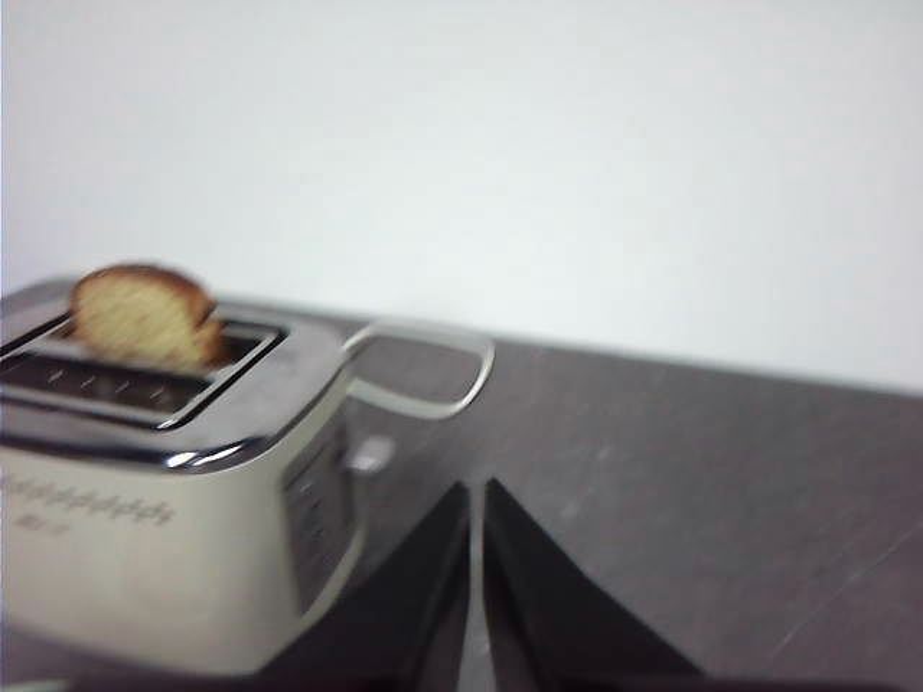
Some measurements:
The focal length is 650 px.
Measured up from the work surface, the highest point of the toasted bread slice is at 22.5 cm.
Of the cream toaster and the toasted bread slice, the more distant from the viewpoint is the toasted bread slice.
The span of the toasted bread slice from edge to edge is 6.1 cm.
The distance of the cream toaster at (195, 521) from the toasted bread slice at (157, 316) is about 14.5 cm.
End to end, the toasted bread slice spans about 9.8 cm.
